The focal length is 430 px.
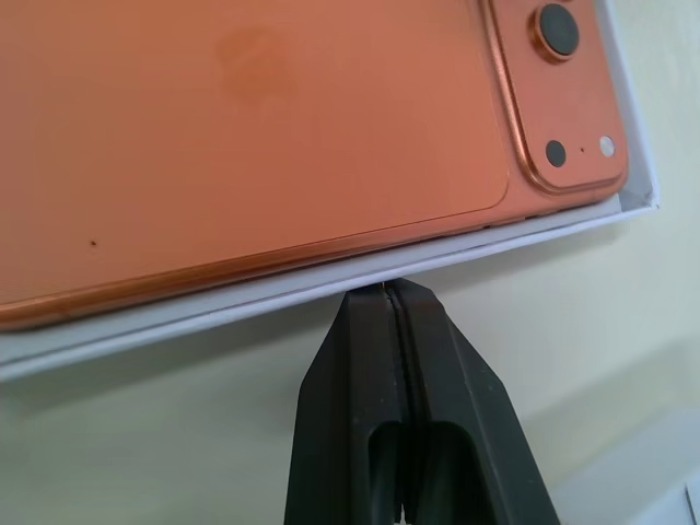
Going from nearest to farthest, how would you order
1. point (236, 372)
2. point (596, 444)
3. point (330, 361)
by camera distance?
point (330, 361) < point (236, 372) < point (596, 444)

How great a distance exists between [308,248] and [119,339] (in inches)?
1.42

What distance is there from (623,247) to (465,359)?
0.120 metres

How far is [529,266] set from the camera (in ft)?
0.439

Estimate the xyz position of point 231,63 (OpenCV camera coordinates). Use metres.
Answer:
(-0.021, -0.037, 0.080)

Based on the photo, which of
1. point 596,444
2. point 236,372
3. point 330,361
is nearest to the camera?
point 330,361

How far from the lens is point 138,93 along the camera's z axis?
7.5 centimetres

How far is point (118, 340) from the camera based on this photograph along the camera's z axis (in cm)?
7.2

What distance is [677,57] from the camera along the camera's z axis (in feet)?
0.597

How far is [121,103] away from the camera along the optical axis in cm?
7.4

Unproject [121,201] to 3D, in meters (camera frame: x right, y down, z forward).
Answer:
(-0.037, -0.010, 0.072)

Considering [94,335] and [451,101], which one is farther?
[451,101]

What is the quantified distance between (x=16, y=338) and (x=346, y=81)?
0.075 metres

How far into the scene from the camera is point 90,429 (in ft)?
0.281

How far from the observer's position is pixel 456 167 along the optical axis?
96 millimetres

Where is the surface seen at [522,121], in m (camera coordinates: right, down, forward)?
(0.044, -0.035, 0.106)

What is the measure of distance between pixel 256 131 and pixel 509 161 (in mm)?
61

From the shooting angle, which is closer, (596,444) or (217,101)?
(217,101)

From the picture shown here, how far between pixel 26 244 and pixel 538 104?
0.114 m

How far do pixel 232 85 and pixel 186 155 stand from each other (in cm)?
1.6

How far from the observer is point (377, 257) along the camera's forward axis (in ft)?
0.293

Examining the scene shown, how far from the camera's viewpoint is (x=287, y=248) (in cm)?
7.9

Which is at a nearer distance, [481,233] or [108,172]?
[108,172]
